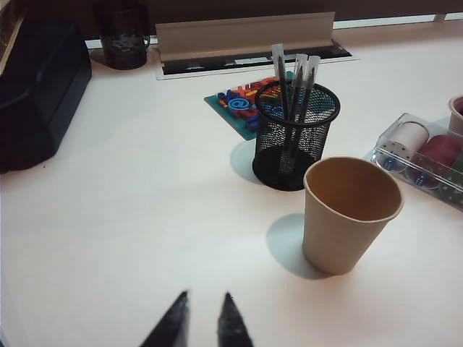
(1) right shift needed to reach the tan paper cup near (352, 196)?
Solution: yep
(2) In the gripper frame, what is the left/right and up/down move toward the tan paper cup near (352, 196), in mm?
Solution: right: 116 millimeters; down: 90 millimeters
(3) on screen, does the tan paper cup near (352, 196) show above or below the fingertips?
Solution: above
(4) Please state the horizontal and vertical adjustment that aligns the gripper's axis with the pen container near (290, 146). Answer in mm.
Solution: right: 62 millimeters; down: 62 millimeters
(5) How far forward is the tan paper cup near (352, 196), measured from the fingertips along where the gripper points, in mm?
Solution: 198 millimeters
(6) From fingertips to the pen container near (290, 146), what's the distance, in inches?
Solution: 10.5 inches
